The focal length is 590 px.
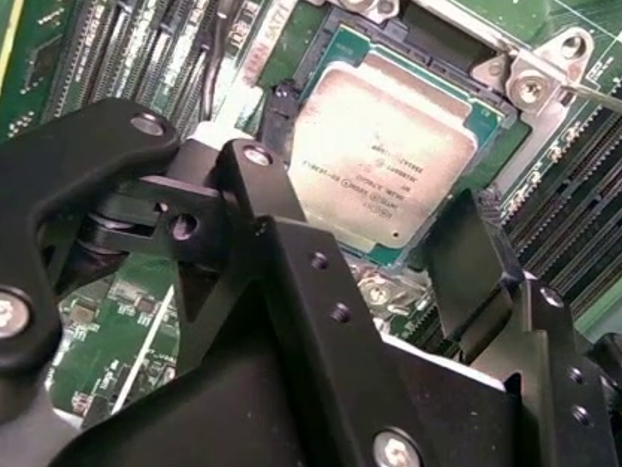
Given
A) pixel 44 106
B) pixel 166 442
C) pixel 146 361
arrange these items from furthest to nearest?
pixel 146 361
pixel 44 106
pixel 166 442

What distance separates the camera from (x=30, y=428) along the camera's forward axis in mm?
65

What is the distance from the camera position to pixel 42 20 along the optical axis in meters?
0.116

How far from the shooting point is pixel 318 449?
0.066 metres

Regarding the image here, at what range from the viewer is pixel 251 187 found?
104mm

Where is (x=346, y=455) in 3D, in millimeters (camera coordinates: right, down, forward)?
(4, 23, 62)

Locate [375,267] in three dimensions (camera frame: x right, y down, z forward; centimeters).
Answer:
(1.8, 0.9, 16.6)

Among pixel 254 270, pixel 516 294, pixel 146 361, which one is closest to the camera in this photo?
pixel 254 270

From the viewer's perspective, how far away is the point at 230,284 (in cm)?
10.1

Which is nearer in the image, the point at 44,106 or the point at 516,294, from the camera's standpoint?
the point at 516,294

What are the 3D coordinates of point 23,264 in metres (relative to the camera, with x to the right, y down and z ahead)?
(-0.033, 0.004, 0.069)

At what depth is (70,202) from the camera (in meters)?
0.084

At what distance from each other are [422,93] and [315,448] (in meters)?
0.093

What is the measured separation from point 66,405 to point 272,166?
148 millimetres

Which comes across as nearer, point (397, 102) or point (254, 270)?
point (254, 270)

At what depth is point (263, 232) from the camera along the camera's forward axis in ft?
0.305

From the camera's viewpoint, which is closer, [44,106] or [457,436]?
[457,436]

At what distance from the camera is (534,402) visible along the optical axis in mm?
88

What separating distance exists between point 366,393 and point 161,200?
0.170 feet

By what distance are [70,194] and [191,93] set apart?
6.6cm

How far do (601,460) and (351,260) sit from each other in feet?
0.301

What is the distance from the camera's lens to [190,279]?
0.362 ft
